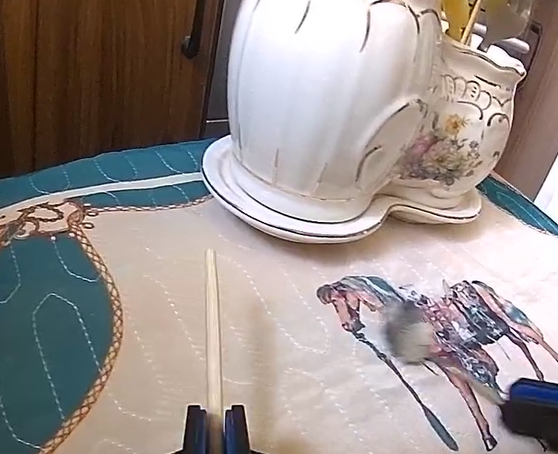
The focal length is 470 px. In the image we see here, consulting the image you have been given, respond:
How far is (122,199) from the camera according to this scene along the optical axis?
0.758ft

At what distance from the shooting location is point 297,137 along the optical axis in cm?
19.4

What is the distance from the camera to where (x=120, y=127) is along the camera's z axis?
478 mm

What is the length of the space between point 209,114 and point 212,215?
317 millimetres

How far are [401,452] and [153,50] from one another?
0.426 meters

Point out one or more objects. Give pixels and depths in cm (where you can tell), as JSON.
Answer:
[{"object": "white ceramic utensil holder", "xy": [332, 65], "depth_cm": 17.2}, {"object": "wooden chopstick", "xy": [212, 334]}]

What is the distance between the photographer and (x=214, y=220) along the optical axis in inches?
9.31

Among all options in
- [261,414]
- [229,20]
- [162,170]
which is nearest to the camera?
[261,414]

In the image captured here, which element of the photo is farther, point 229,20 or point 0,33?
point 229,20

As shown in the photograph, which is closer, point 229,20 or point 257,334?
point 257,334

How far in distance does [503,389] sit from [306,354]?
9.8 centimetres

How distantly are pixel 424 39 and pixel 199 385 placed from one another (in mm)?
161

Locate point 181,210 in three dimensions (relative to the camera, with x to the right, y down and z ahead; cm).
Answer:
(-4.9, -0.9, 23.8)

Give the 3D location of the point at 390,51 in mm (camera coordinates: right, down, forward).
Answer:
(44, -68, 170)

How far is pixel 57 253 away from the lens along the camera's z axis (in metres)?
0.188

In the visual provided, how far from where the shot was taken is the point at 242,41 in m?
0.190

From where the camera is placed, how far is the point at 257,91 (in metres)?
0.191

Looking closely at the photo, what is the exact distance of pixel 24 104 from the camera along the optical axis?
39.9cm
